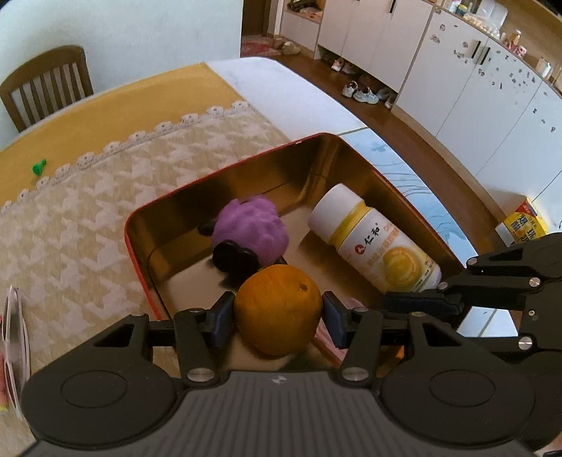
If x increases rightward in the image, is the image x of the white bottle at pixel (x=361, y=235) minus the image x of the purple lumpy toy negative or positive?
positive
Were the purple lumpy toy swapped with the white bottle at pixel (x=361, y=235), would the purple lumpy toy move toward the left side of the frame?
no
